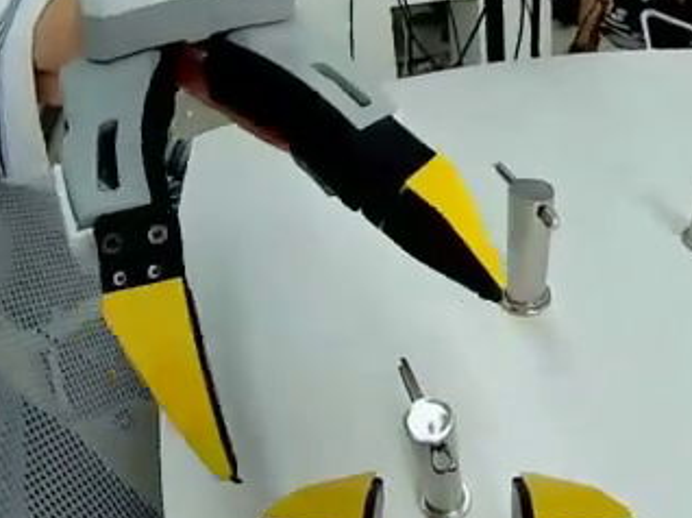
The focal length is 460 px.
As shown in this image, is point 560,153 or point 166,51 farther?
point 560,153

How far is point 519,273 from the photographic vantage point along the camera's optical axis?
0.640ft

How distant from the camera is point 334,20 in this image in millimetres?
1866

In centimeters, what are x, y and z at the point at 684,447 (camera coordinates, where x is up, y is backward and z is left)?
(-7.4, -13.2, -12.8)

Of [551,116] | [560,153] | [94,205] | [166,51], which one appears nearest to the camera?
[94,205]

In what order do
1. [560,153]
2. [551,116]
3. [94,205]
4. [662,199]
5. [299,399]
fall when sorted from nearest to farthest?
1. [94,205]
2. [299,399]
3. [662,199]
4. [560,153]
5. [551,116]

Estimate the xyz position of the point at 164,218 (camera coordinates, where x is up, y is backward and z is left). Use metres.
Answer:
(0.011, -0.115, 0.048)

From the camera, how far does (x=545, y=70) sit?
47.3cm

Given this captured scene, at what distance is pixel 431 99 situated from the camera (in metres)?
0.441

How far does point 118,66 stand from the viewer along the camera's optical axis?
12.4cm

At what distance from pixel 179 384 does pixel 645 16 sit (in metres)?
2.245

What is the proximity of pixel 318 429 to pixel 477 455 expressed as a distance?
0.066 m

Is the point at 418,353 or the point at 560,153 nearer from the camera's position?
the point at 418,353

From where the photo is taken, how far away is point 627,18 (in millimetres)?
1646

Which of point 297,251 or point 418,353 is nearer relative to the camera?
point 418,353

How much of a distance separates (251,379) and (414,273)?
0.102 meters

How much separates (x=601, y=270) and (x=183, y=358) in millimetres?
206

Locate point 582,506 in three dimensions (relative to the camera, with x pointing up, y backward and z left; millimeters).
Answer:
(-51, -75, -47)

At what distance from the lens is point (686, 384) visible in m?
0.152

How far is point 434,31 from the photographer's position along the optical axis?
2240mm

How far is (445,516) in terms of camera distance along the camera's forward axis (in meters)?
0.141

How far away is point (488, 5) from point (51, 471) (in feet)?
2.857

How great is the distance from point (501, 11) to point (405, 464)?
0.808 metres
